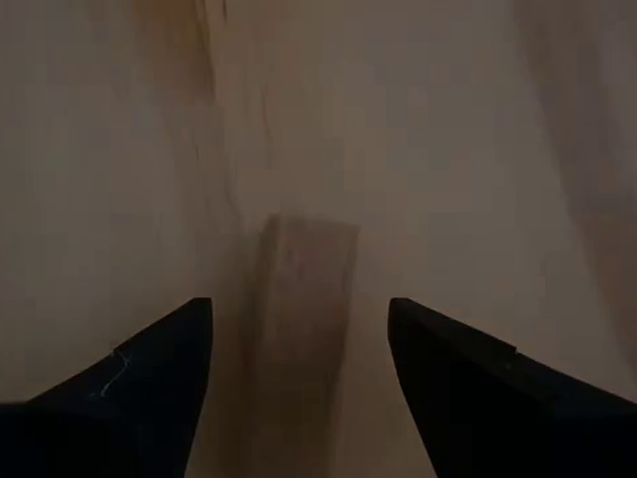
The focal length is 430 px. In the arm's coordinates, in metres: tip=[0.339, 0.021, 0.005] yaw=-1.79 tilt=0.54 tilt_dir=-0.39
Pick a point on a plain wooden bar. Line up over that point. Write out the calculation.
Plain wooden bar: pixel (301, 308)
Spot straight below the gripper: (292, 314)
Offset right in the image ≈ 0.003 m
Offset up in the image ≈ 0.002 m
Image right, in the arm's axes = (cos(yaw), sin(yaw)) = (cos(-1.79), sin(-1.79)) = (-0.217, -0.976)
Image up, in the arm's axes = (-sin(yaw), cos(yaw)) = (0.976, -0.217)
Move = offset right * image right + offset up * image up = 0.003 * (-0.217, -0.976) + 0.002 * (0.976, -0.217) = (0.001, -0.003) m
Target = tip + move = (0.339, 0.021) + (0.001, -0.003) = (0.340, 0.018) m
Distance to move = sqrt(0.001^2 + (-0.003)^2) = 0.003 m
Lined up to begin with (within 0.02 m)? 0.003 < 0.02, so yes
